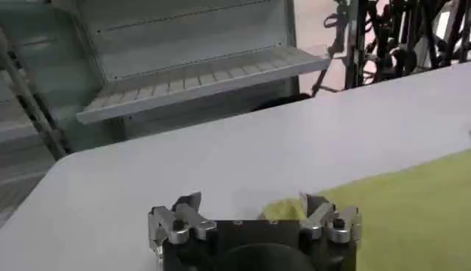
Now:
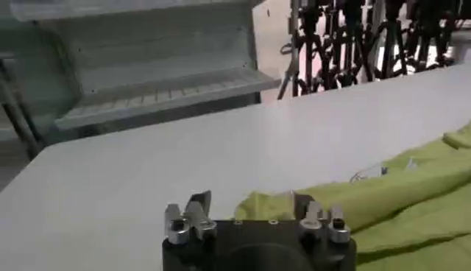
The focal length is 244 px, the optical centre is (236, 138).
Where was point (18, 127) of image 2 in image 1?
[36, 121]
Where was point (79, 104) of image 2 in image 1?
[102, 93]
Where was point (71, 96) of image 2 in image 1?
[94, 83]
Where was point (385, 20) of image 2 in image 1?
out of view
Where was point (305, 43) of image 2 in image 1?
[355, 13]
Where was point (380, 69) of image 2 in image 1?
[446, 41]
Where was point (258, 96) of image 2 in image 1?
[297, 80]
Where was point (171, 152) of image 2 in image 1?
[216, 173]
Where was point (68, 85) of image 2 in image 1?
[89, 72]
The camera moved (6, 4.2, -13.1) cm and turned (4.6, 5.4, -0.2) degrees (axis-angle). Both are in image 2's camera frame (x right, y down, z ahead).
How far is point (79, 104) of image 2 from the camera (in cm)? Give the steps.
Match in image 1: (102, 93)
Lens distortion: small
Corrected for the turn = (102, 93) rotated by (-4.6, -5.4, 0.2) degrees = (72, 110)
Parallax in x = 72 - 79 = -7 px, too small to triangulate
Depth by eye ≈ 105.4 cm
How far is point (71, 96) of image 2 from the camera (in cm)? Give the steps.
Match in image 1: (94, 83)
Lens distortion: small
Corrected for the turn = (94, 83) rotated by (-4.6, -5.4, 0.2) degrees = (64, 100)
Parallax in x = 64 - 71 = -7 px, too small to triangulate
Depth by eye ≈ 109.2 cm
